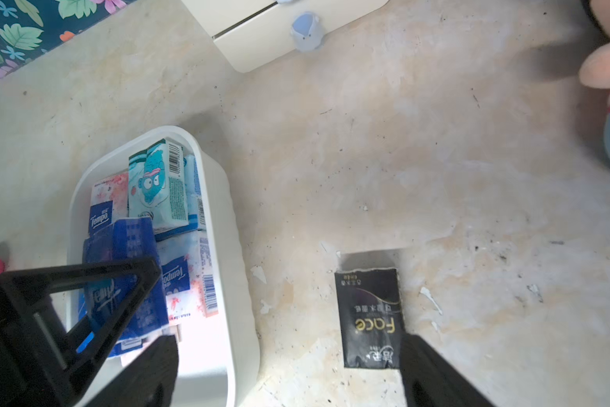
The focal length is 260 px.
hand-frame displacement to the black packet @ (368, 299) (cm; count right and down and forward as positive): +6.5, +5.6, +7.9
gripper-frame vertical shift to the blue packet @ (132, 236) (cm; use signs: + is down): +2.6
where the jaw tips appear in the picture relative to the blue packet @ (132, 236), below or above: below
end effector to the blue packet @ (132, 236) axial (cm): 10.8
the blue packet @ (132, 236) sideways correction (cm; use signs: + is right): -11.4
